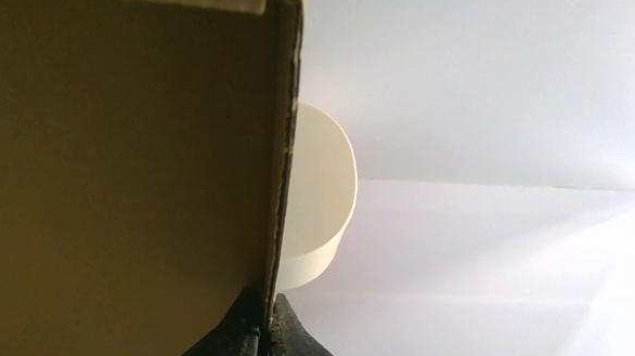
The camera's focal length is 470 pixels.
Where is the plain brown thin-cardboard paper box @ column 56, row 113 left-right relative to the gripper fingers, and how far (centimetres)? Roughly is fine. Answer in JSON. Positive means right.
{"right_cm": -4}
